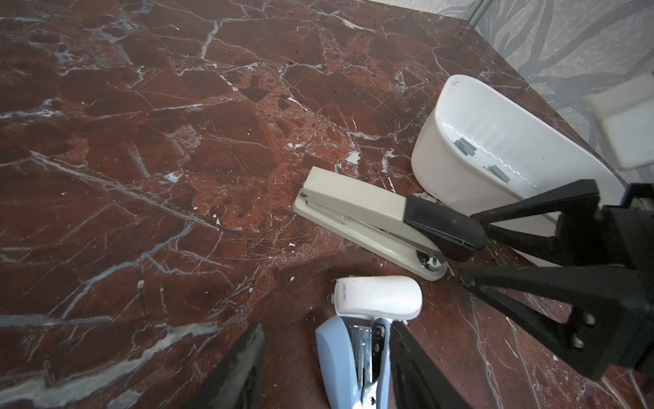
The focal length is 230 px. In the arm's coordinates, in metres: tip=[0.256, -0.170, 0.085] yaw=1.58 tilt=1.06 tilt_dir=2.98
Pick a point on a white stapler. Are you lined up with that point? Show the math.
White stapler: pixel (412, 230)
Where the gripper would land if lowered straight down: (291, 346)
Offset right in the picture ~ 0.079 m
Offset up in the picture ~ 0.068 m
Picture right, in the arm's axes = (cos(yaw), sin(yaw)) = (cos(1.58), sin(1.58)) = (-0.009, 1.000)
Picture up, in the arm's axes = (-sin(yaw), cos(yaw)) = (-1.000, -0.009)
Move = offset right * picture right + offset up * picture up = 0.079 * (-0.009, 1.000) + 0.068 * (-1.000, -0.009) = (-0.069, 0.078) m
Goal = tip + move = (0.256, -0.170) + (-0.069, 0.078) = (0.187, -0.092) m
Length of the move = sqrt((-0.069)**2 + 0.078**2) = 0.104 m
Lined up (within 0.02 m)? 0.104 >= 0.02, so no
